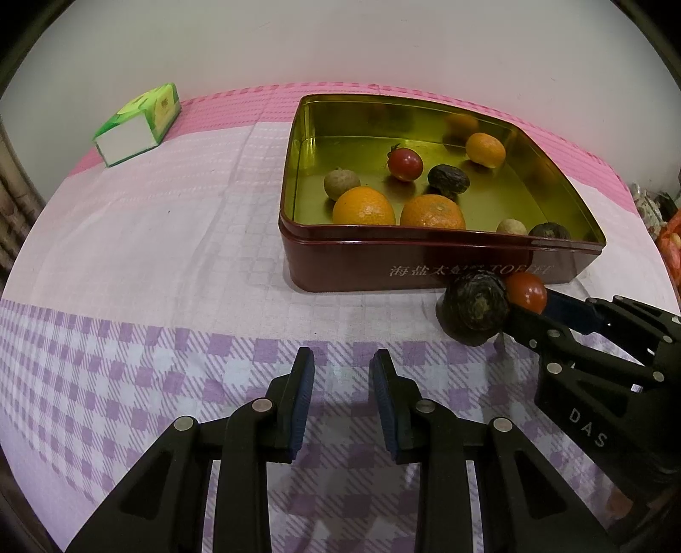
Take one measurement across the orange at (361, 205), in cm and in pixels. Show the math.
True size ≈ 3.3 cm
Edges: (334, 205), (391, 205)
Apparent size = 391 - 334 = 57 px
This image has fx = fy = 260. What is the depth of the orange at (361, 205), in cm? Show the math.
Distance from the camera = focal length × true size / apparent size = 260 × 3.3 / 57 = 15.1 cm
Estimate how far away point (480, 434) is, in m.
0.064
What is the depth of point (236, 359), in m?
0.126
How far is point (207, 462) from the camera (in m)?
0.062
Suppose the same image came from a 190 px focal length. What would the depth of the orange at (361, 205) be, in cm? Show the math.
Distance from the camera = focal length × true size / apparent size = 190 × 3.3 / 57 = 11.0 cm
